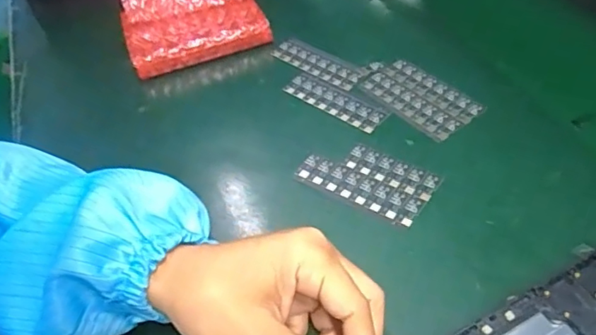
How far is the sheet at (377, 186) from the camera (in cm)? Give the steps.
Opposite edges: (308, 154), (425, 206)
True size ≈ 9.0 cm
Apparent size = sqrt((425 - 308)^2 + (206 - 154)^2) = 128 px
Focal length ≈ 520 px
Distance = focal length * true size / apparent size = 520 * 9.0 / 128 = 36.6 cm
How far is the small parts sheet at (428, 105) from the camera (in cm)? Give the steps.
Opposite edges: (368, 65), (466, 126)
True size ≈ 9.3 cm
Apparent size = sqrt((466 - 368)^2 + (126 - 65)^2) = 115 px
Distance = focal length * true size / apparent size = 520 * 9.3 / 115 = 42.1 cm
